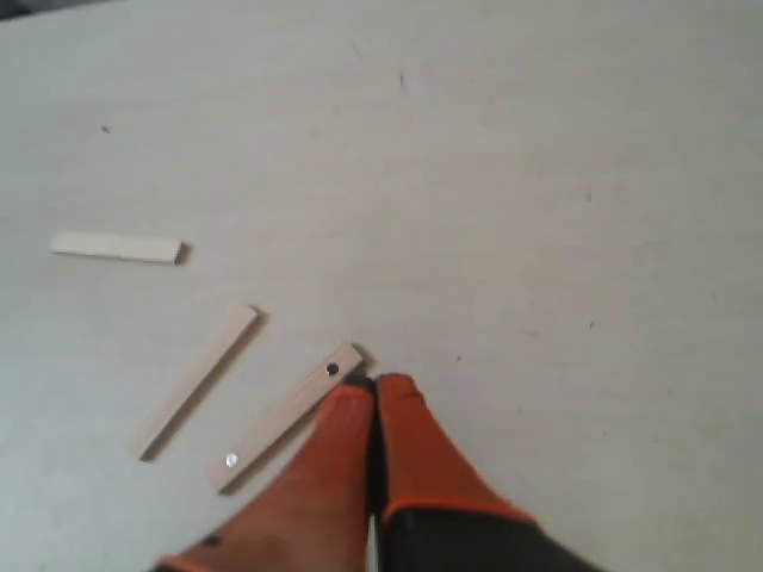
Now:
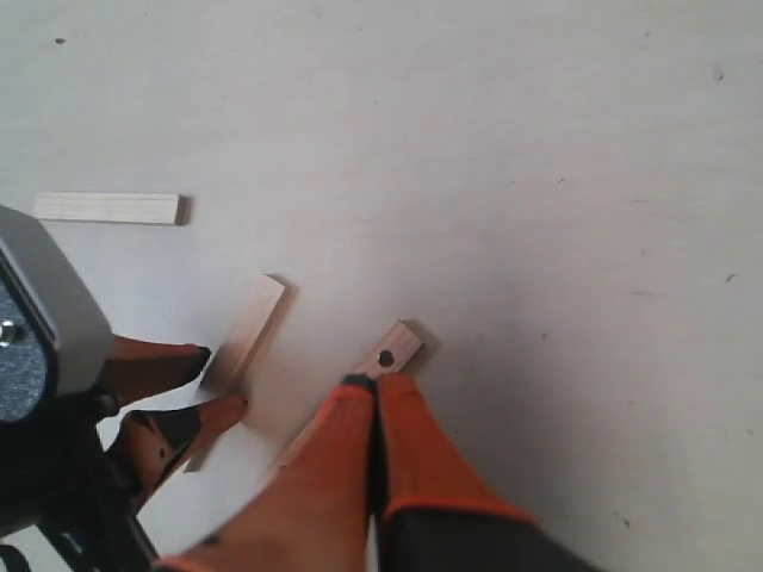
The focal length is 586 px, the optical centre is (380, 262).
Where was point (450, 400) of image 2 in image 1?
hidden
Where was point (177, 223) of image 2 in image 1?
[175, 262]
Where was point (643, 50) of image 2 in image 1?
[538, 171]
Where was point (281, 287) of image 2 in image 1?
[253, 313]
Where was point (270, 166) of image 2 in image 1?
[259, 226]
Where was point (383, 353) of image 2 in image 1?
[330, 365]
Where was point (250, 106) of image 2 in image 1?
[251, 184]
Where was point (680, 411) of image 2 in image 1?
[552, 415]
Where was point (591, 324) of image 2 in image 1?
[492, 350]
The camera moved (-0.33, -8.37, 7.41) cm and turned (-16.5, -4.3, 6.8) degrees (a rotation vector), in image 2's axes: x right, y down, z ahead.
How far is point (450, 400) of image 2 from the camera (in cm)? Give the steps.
Match in image 1: hidden, so can't triangulate
Depth ≈ 27.5 cm
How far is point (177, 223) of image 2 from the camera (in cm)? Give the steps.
Match in image 1: (175, 262)
Lens distortion: small
Corrected for the turn = (175, 262) rotated by (16.5, 4.3, -6.8) degrees = (208, 113)
Disparity in y = 113 − 223 = -110 px
Pixels from centre = 113 − 262 = -149 px
Depth = (focal length × move down − pixels from centre × move ahead) / disparity = (586 × (-8.37) − (-149) × 7.41) / (-110) = (-4904.82 − (-1104.09)) / (-110) = -3800.73 / (-110) = 34.6 cm
